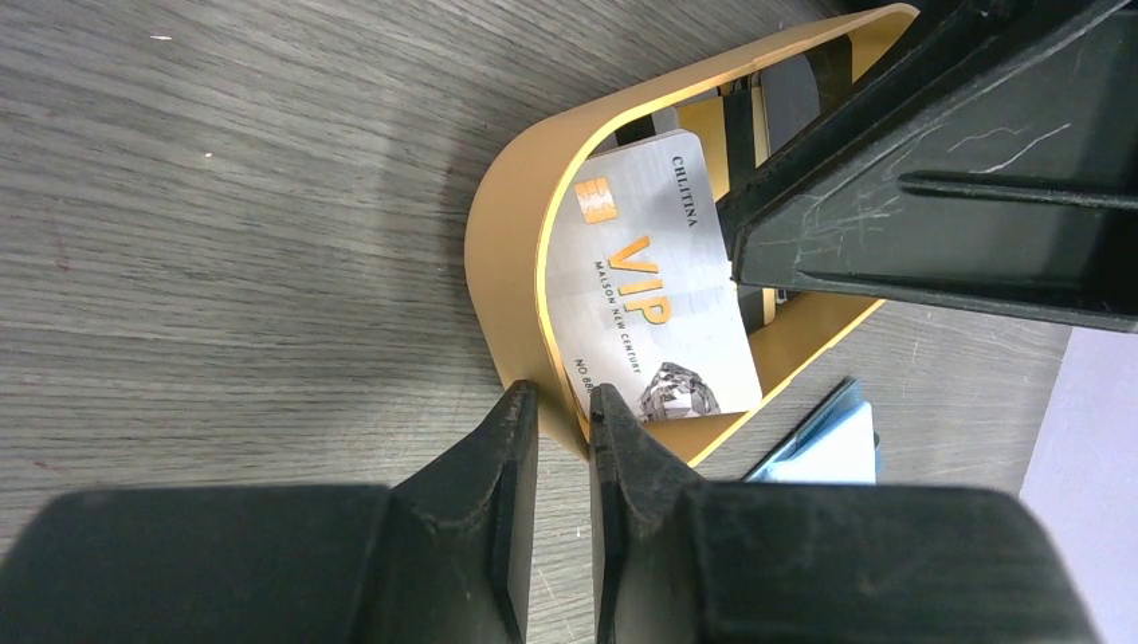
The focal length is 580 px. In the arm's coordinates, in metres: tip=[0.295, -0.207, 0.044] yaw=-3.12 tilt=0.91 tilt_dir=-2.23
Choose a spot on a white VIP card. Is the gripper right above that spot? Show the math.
White VIP card: at (646, 318)
Spot straight below the gripper: (496, 369)
Gap right in the picture ≈ 0.023 m
Gap up in the picture ≈ 0.017 m
Picture right, in the arm's axes = (cos(yaw), sin(yaw)) = (cos(-3.12), sin(-3.12)) = (-1.000, -0.022)
Picture up, in the arm's axes = (-sin(yaw), cos(yaw)) = (0.022, -1.000)
Move = gap right × picture right + gap up × picture up = 0.023 × (-1.000, -0.022) + 0.017 × (0.022, -1.000) = (-0.023, -0.018) m
Goal = tip + move = (0.295, -0.207) + (-0.023, -0.018) = (0.272, -0.225) m
Distance to move = √((-0.023)² + (-0.018)²) = 0.029 m
Lined up (within 0.02 m)? 0.029 ≥ 0.02, so no
